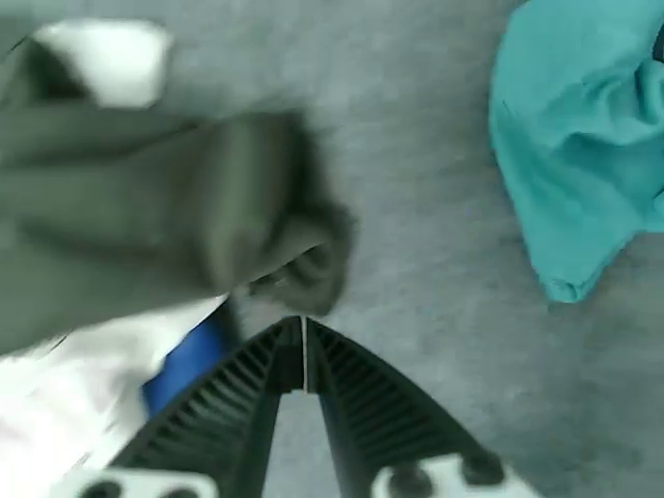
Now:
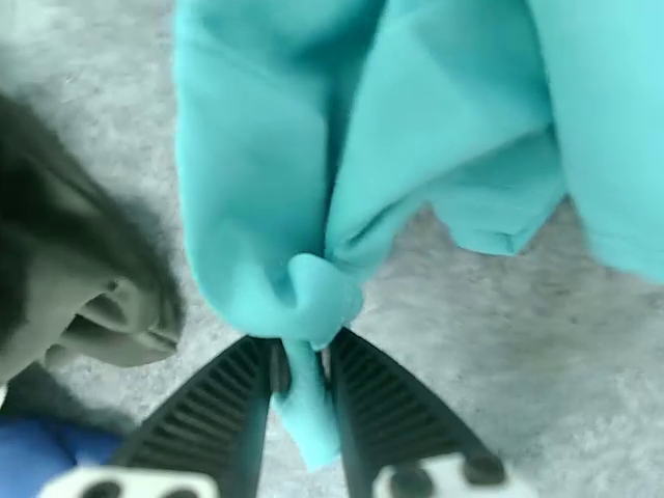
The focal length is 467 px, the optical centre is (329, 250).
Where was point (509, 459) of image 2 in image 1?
[552, 488]
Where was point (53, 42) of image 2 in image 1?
[333, 109]
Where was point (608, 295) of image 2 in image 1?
[647, 359]
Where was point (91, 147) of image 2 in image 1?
[330, 170]
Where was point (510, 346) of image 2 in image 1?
[569, 382]
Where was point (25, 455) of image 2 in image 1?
[213, 351]
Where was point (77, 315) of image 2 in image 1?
[294, 260]
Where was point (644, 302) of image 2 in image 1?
out of view
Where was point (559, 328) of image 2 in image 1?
[608, 377]
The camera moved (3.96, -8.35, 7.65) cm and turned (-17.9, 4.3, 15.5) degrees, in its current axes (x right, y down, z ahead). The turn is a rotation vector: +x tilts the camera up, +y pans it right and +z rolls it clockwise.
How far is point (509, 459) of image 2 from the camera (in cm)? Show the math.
Match in image 1: (552, 488)
Lens distortion: small
Without the rotation = (552, 488) rotated by (17.9, -4.3, -15.5) degrees = (525, 268)
Disparity in y = 268 - 459 = -191 px
Pixels from centre = 268 - 250 = 18 px
Depth = (focal length × move down - pixels from centre × move ahead) / disparity = (467 × (-8.35) - 18 × 7.65) / (-191) = (-3899.45 - 137.7) / (-191) = -4037.15 / (-191) = 21.1 cm
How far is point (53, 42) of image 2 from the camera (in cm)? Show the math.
Match in image 1: (333, 109)
Lens distortion: small
Without the rotation = (333, 109) rotated by (17.9, -4.3, -15.5) degrees = (230, -63)
Disparity in x = 230 - 53 = 177 px
Pixels from centre = 230 - 329 = -99 px
Depth = (focal length × move right - pixels from centre × move ahead) / disparity = (467 × 3.96 - (-99) × 7.65) / 177 = (1849.32 - (-757.35)) / 177 = 2606.67 / 177 = 14.7 cm
